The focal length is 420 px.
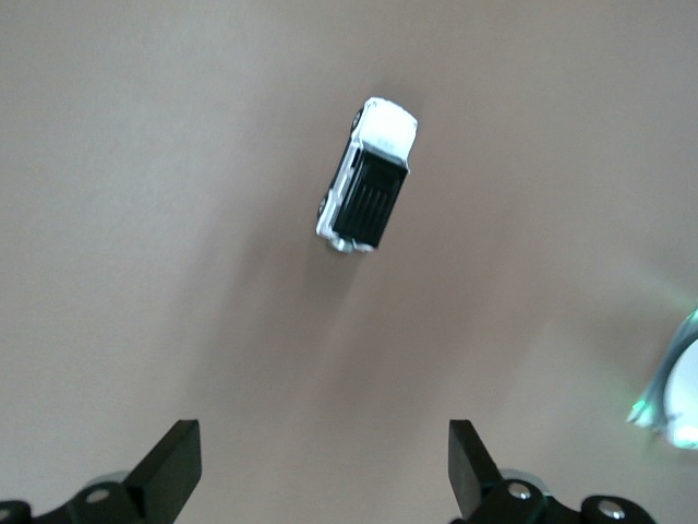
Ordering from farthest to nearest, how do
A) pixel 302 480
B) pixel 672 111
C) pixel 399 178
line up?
pixel 672 111 → pixel 302 480 → pixel 399 178

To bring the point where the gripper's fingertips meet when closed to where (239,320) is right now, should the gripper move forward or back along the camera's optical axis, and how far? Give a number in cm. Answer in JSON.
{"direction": "forward", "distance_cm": 21.4}

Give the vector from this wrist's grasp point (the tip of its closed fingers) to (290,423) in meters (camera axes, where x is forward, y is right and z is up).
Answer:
(0.248, -0.050, -0.090)

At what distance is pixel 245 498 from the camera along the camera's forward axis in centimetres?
41.3

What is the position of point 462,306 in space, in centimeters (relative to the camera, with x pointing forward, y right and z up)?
(44.3, 11.6, -4.1)

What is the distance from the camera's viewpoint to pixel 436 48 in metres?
0.382

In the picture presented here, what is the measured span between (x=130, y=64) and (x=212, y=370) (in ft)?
0.846

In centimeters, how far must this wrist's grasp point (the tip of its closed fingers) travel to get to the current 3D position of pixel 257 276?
23.0

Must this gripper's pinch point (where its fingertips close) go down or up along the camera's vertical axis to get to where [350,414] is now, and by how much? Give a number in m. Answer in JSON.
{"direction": "down", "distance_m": 0.088}

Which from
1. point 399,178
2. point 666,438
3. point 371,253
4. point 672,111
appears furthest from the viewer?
point 666,438

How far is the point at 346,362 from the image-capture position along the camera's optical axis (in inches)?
16.41

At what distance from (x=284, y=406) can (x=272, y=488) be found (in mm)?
89

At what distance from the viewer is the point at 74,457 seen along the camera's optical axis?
1.183 ft

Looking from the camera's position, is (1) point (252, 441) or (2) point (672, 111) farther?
(2) point (672, 111)

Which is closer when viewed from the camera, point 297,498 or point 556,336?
point 297,498

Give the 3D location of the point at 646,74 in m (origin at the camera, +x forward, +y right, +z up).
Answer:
(0.452, 0.317, 0.207)

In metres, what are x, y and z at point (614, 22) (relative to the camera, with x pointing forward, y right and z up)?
(0.429, 0.268, 0.250)

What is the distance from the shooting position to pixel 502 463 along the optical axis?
1.641ft

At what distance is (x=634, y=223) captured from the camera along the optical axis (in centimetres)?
48.7

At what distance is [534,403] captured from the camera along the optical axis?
0.496m

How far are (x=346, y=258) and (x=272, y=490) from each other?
245 mm

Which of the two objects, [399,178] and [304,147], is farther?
[304,147]

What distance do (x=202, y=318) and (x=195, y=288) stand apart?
0.089ft

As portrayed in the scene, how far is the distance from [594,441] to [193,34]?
632mm

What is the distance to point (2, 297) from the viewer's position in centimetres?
32.3

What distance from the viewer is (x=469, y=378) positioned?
1.517 ft

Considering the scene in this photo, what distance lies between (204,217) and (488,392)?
352 mm
